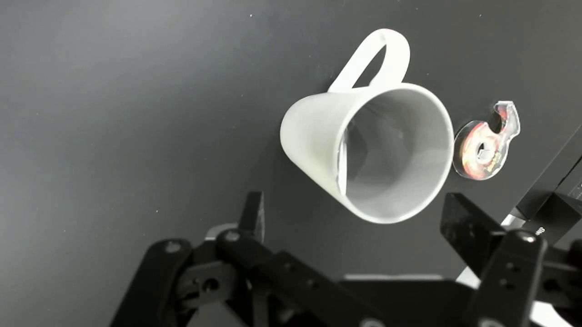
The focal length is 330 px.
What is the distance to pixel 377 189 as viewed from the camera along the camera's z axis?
255mm

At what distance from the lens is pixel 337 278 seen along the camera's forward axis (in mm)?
361

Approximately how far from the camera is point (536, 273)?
0.09 metres

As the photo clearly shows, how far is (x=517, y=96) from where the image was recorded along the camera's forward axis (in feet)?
1.27

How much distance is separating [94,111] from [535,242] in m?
0.28

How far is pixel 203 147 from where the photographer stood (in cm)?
28.7

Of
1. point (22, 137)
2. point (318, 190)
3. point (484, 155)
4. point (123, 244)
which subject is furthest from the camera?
point (484, 155)

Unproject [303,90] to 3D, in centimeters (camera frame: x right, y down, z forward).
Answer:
(1.0, -6.9, 30.5)

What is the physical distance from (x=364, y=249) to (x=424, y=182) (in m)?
0.16

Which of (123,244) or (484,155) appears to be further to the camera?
(484,155)

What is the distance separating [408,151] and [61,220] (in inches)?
10.78

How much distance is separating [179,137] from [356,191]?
15.2 centimetres

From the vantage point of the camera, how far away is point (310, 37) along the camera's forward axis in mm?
297

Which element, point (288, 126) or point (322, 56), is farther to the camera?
point (322, 56)

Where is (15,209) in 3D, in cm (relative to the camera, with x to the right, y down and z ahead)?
(-20.9, 3.4, 25.2)

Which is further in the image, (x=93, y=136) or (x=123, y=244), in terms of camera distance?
(x=123, y=244)

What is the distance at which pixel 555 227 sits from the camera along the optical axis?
0.62m

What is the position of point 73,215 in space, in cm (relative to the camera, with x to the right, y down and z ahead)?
(-17.5, 4.0, 26.6)

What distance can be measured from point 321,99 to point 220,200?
129 mm

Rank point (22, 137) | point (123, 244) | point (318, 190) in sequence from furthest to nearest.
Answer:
1. point (318, 190)
2. point (123, 244)
3. point (22, 137)

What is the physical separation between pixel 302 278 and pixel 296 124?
7.34 inches

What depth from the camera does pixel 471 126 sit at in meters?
0.36

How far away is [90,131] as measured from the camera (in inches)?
10.13
